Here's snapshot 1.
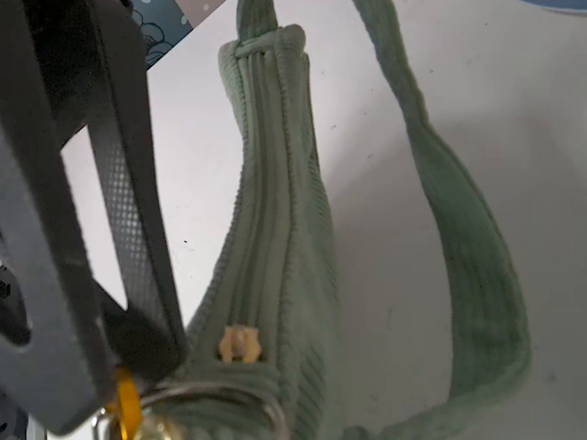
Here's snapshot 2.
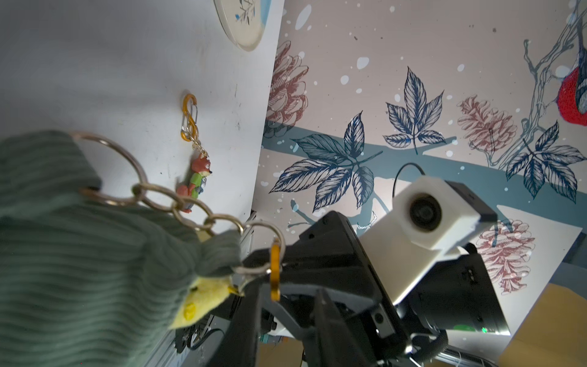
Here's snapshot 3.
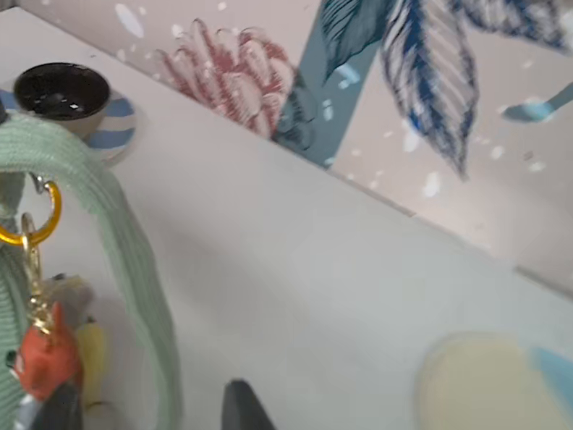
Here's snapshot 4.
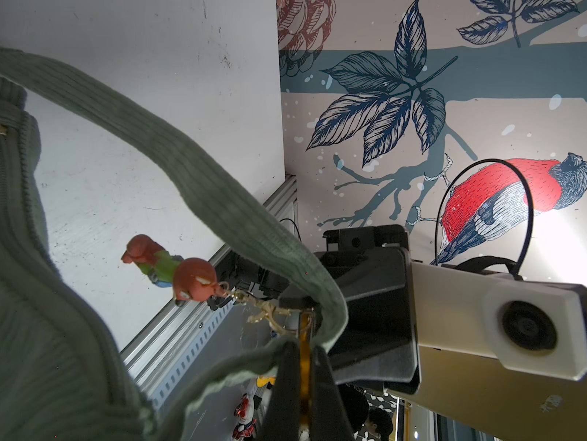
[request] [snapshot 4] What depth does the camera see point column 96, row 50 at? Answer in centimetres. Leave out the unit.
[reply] 23.5
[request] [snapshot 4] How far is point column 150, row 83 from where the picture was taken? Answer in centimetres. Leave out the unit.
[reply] 28.7
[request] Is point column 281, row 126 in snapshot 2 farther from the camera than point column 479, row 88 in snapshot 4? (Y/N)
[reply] Y.
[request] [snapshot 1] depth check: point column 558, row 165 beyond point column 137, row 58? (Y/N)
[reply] Y.
